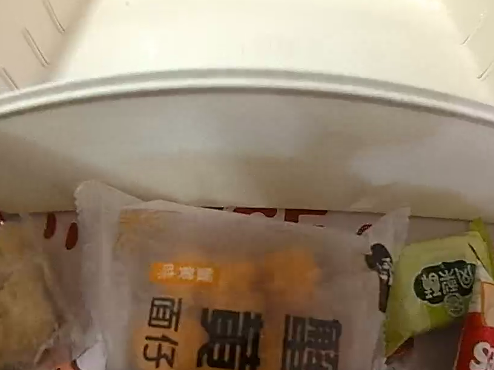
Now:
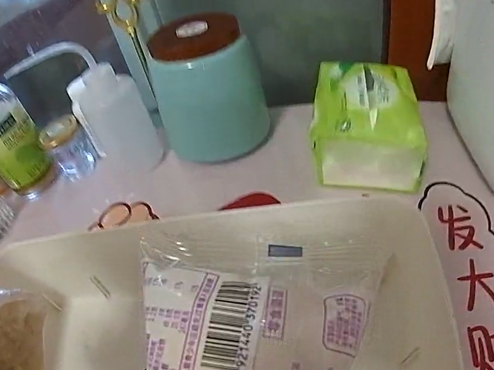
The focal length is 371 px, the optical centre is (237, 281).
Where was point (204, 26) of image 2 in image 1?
out of view
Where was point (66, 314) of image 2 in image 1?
out of view
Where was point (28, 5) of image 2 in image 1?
out of view
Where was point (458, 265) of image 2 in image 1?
out of view
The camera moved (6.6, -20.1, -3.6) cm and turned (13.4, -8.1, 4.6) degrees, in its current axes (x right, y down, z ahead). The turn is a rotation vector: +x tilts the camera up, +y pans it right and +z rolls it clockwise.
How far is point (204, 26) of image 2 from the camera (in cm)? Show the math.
Match in image 1: out of view, so can't triangulate
Estimated depth: about 27.7 cm
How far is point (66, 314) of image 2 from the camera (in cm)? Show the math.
Match in image 1: out of view, so can't triangulate
Estimated depth: about 31.3 cm
